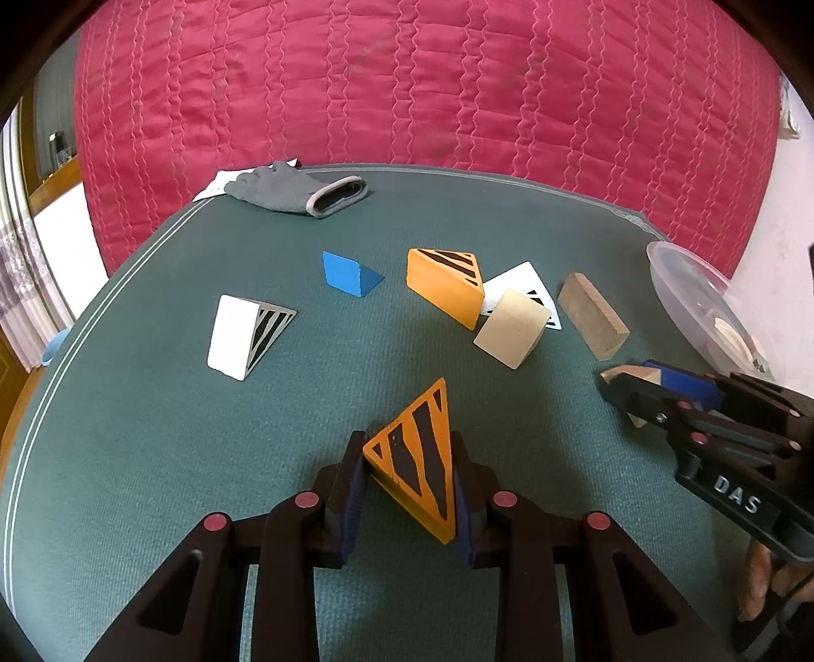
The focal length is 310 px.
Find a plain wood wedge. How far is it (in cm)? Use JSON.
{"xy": [512, 326], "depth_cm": 16.4}
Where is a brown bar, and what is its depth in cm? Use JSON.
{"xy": [593, 316], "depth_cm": 17.1}
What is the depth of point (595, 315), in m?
0.169
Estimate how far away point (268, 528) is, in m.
0.064
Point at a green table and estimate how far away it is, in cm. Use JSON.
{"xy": [153, 433], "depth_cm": 11.8}
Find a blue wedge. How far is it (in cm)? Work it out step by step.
Pixel: (351, 275)
Edge pixels: (323, 265), (374, 287)
Apparent span = sqrt((374 - 323)^2 + (287 - 265)^2) = 56 px
Actual span ≈ 3.6 cm
Depth = focal length * actual span / apparent span = 310 * 3.6 / 56 = 19.9 cm
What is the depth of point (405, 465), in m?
0.094
